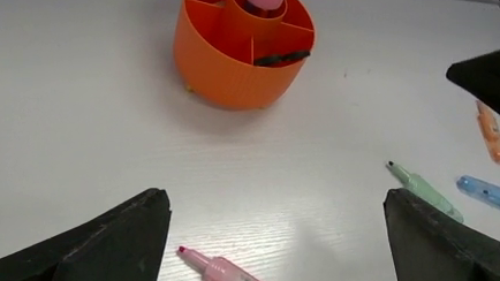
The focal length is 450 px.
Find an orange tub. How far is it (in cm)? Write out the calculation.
Pixel: (219, 38)
Endpoints: (180, 12), (297, 71)
Span in pixels = sqrt((297 - 180)^2 + (71 - 12)^2) = 131 px
Real span: about 13.2 cm
Depth = focal length * real span / span in pixels = 450 * 13.2 / 131 = 45.3 cm
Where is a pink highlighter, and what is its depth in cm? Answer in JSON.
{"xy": [222, 274], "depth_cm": 41.2}
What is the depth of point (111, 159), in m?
0.437
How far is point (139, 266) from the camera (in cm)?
12.2
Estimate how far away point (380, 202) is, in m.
0.536
